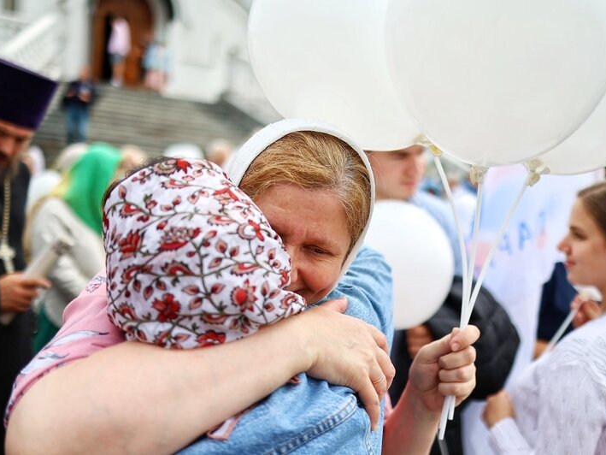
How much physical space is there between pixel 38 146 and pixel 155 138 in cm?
277

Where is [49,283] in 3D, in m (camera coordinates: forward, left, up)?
(2.90, 1.14, -0.25)

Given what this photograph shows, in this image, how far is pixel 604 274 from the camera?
2.19 m

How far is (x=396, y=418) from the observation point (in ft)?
5.33

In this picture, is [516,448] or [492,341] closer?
[516,448]

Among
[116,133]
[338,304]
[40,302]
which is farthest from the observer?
[116,133]

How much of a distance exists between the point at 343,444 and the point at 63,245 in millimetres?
2182

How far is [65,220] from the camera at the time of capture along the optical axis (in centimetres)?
372

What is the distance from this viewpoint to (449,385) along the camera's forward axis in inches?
58.2

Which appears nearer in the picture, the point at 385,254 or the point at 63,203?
the point at 385,254

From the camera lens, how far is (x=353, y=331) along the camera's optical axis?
3.71 feet

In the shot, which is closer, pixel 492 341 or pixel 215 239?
pixel 215 239

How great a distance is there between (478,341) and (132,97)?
1645 cm

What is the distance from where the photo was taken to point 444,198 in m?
7.51

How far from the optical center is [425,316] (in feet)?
7.47

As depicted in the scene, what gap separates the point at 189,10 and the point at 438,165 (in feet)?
65.2

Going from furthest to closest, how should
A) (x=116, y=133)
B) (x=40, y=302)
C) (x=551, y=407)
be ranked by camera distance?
(x=116, y=133), (x=40, y=302), (x=551, y=407)

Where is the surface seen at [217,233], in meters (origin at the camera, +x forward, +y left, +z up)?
(0.88, 0.12, -0.01)

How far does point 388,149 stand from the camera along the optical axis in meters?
1.86

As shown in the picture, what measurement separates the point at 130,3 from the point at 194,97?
141 inches

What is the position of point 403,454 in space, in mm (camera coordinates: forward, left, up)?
(1570, -247, -556)

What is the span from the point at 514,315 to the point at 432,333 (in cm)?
105

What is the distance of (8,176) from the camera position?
10.6 feet
